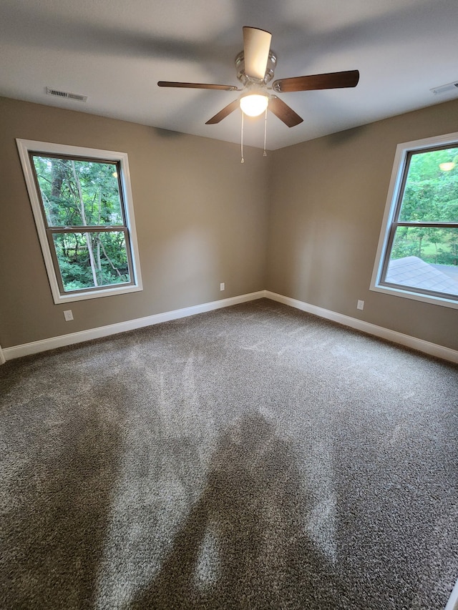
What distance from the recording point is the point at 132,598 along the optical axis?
0.98 m

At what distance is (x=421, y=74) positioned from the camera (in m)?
1.85

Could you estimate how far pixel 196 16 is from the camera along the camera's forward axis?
4.47 feet

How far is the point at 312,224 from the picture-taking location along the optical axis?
3625 mm

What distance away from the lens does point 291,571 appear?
3.47 feet

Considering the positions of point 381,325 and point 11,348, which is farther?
point 381,325

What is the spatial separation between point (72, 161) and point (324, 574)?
3.75 meters

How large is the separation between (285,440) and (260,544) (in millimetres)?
630

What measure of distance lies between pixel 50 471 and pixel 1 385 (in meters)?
1.28

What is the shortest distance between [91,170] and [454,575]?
4027 mm

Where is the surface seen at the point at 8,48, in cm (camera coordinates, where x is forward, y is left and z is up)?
(158, 141, 164)

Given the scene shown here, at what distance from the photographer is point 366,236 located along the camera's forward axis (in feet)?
10.1

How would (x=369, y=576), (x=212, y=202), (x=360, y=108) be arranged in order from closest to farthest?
(x=369, y=576), (x=360, y=108), (x=212, y=202)

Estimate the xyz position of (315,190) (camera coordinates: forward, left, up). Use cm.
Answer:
(349, -122, 162)

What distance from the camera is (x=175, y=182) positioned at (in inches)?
127

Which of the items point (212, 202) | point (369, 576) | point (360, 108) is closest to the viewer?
point (369, 576)

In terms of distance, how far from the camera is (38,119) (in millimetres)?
2320

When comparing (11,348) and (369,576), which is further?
(11,348)

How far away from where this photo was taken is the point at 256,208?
13.4 ft

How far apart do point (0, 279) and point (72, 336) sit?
2.94ft

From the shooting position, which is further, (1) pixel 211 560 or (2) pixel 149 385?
(2) pixel 149 385

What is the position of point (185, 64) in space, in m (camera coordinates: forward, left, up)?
(1.77, 0.31, 1.74)

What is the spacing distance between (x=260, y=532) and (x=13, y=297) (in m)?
2.98
